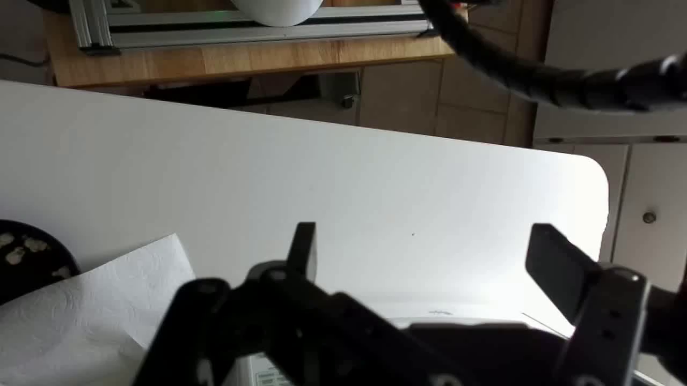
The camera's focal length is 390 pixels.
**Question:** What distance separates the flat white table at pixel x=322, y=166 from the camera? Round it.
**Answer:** 67 cm

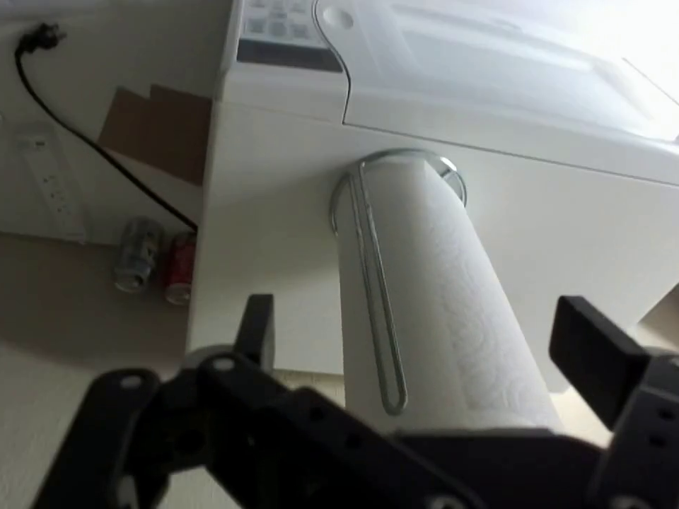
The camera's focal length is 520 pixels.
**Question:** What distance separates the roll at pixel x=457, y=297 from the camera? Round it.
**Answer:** 31 cm

